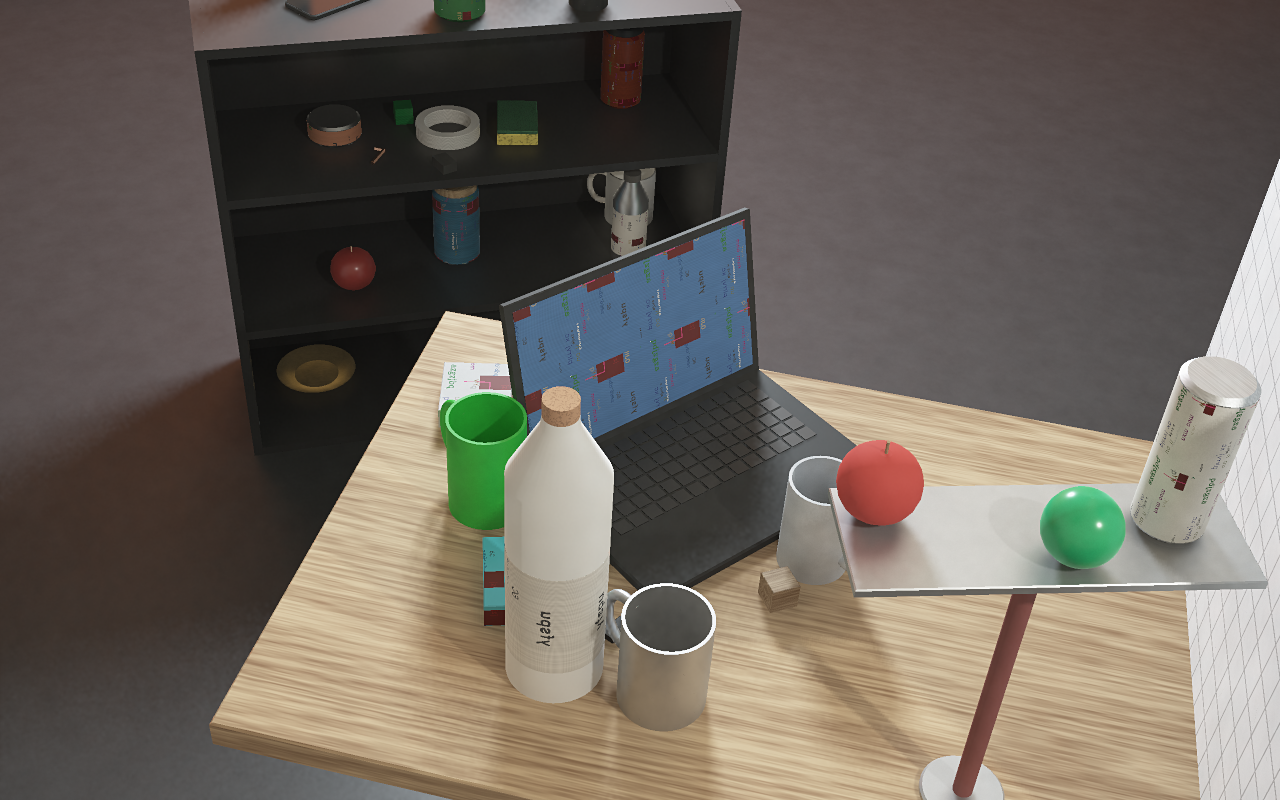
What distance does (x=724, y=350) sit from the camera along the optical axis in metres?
1.628

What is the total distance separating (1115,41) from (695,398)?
9.354ft

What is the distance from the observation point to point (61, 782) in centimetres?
204.8

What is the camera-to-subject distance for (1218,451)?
0.998 m

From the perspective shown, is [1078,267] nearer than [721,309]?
No

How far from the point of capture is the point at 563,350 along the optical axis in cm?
148.6

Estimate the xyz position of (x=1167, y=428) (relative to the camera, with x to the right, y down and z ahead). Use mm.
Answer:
(358, 19, 1014)

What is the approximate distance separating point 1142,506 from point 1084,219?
7.844 feet

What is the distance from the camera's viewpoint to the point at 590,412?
1.537 metres

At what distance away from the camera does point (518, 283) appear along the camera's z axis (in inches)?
100.66

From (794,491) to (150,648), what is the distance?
4.124 feet

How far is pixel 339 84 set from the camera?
2.489m

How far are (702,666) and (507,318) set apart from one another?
1.283 ft

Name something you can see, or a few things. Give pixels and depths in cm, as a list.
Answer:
- laptop [671, 398]: 160.3 cm
- ball [1082, 527]: 99.9 cm

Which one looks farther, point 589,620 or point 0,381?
point 0,381

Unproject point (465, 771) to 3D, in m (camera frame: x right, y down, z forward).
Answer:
(-0.146, 0.311, 1.250)

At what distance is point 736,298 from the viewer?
1612mm

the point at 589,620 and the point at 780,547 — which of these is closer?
the point at 589,620
